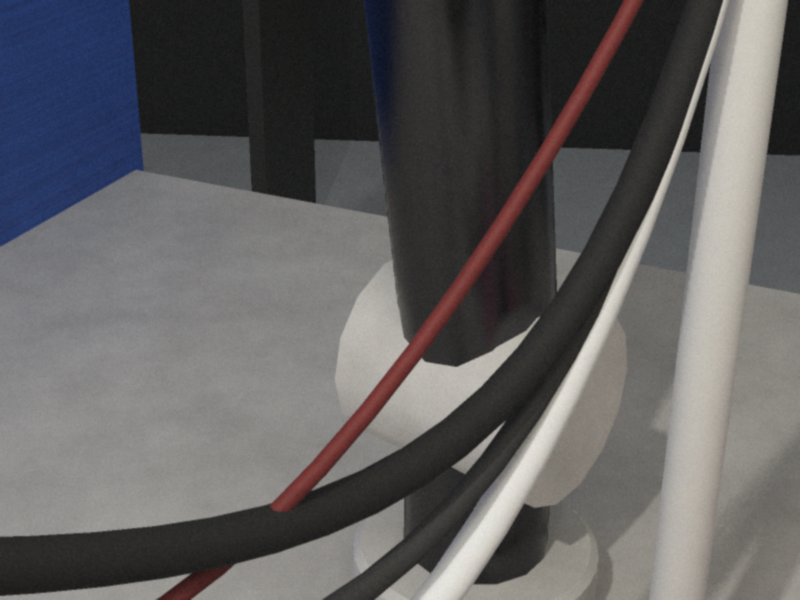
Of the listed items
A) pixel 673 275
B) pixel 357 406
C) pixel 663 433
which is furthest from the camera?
pixel 673 275

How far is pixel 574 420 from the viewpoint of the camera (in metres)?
0.600

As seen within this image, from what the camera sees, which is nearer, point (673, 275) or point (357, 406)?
point (357, 406)

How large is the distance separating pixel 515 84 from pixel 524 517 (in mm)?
221

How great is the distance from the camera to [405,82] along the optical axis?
1.674ft

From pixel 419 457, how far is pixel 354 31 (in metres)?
3.161

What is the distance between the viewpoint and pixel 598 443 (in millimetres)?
629

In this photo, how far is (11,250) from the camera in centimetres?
106.0

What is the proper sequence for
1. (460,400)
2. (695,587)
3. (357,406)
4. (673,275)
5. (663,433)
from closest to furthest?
1. (695,587)
2. (460,400)
3. (357,406)
4. (663,433)
5. (673,275)

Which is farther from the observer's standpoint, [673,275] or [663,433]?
[673,275]

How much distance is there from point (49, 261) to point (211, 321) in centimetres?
17.3

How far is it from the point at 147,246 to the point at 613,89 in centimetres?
254.9

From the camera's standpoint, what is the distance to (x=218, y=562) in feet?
1.038

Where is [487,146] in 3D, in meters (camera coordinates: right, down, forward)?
(0.034, -0.060, 0.519)

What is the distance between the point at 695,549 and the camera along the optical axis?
497 mm

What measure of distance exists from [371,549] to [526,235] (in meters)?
0.200

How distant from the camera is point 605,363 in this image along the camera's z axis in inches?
23.97

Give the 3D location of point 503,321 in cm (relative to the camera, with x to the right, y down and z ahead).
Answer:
(4.4, 0.9, 56.7)

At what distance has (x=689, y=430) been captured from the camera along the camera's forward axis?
475 millimetres

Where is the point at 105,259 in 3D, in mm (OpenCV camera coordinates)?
(-233, -32, 1045)

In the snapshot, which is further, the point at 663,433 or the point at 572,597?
the point at 663,433

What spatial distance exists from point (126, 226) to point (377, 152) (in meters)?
2.415

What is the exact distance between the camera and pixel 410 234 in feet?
1.811
